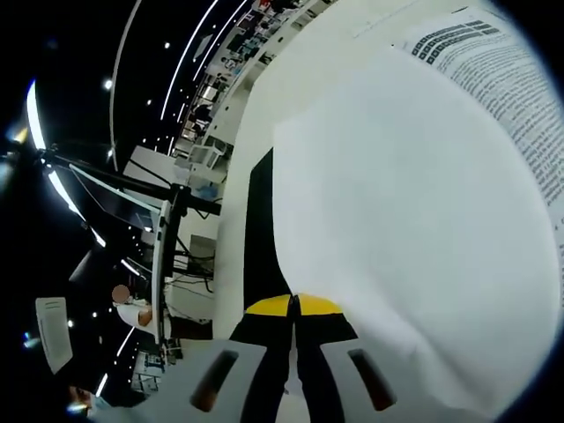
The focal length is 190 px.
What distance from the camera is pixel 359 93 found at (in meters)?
0.144

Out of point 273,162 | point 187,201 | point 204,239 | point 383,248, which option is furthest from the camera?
point 204,239

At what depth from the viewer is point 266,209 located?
9.37 inches

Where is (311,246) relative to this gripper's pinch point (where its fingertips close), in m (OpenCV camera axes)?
(0.014, -0.036, 0.026)

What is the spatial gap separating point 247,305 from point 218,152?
2.840 meters

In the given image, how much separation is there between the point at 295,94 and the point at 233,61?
5.765 m

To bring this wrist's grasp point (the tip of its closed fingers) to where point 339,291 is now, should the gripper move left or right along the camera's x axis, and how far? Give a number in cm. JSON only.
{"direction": "right", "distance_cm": 3.0}

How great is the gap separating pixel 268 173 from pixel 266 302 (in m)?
0.203

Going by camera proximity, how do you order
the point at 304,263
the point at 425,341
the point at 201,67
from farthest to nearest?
the point at 201,67, the point at 304,263, the point at 425,341

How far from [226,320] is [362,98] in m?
0.349

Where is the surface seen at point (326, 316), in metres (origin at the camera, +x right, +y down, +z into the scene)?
(0.018, 0.050, 0.081)

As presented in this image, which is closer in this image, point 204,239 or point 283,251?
point 283,251

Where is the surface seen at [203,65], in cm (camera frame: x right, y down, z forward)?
(-256.2, -445.3, 373.7)

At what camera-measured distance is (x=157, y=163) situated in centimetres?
336.9

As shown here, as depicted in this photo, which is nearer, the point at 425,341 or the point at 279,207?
the point at 425,341

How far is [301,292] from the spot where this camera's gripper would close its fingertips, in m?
0.021

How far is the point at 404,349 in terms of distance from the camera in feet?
0.211

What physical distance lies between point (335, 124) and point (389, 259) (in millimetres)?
138

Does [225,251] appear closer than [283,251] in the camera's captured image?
No

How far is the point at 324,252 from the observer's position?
13.8 cm

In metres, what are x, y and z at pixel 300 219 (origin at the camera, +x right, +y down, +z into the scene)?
(0.011, 0.004, 0.174)

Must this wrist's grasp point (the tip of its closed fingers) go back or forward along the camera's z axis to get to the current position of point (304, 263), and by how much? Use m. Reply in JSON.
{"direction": "forward", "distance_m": 0.028}

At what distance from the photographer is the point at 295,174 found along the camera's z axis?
20.2 cm

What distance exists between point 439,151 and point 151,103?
17.509 feet

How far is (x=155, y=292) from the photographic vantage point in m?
0.241

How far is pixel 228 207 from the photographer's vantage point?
388 mm

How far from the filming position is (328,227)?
14.3 cm
